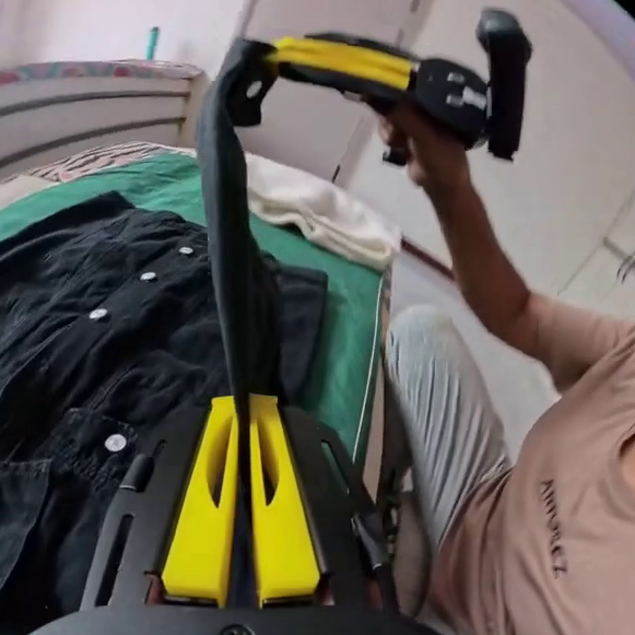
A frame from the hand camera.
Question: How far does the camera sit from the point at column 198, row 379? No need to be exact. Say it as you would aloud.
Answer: thirteen inches

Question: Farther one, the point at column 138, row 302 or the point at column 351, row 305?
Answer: the point at column 351, row 305

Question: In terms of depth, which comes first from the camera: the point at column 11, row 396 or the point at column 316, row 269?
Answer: the point at column 11, row 396

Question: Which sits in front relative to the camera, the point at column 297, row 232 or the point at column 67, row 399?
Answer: the point at column 67, row 399

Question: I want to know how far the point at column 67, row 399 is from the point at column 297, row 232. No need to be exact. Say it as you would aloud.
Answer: twenty-six inches

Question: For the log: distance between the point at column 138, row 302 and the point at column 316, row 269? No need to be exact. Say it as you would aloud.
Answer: thirteen inches

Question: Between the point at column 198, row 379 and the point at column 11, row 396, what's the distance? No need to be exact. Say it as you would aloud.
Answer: eight inches

